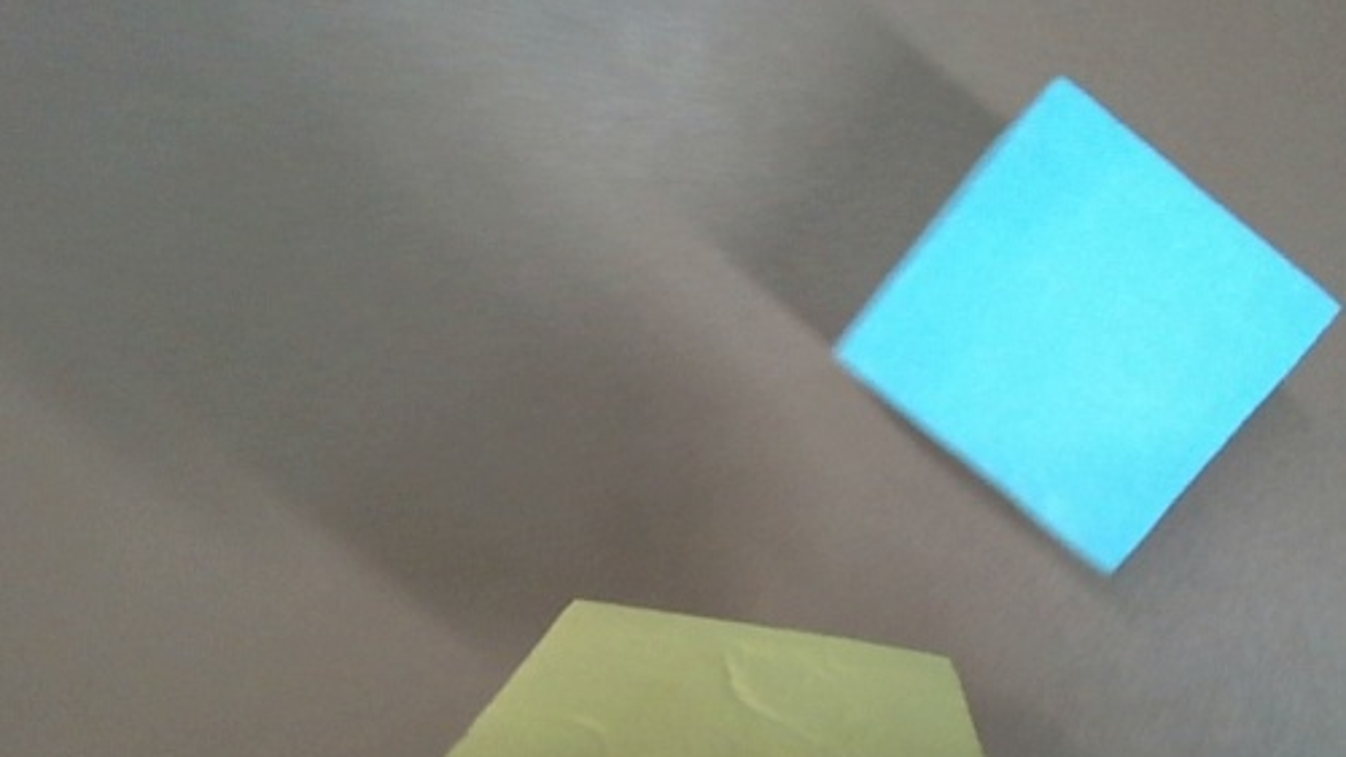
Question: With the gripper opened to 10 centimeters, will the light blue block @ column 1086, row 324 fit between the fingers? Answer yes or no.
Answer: yes

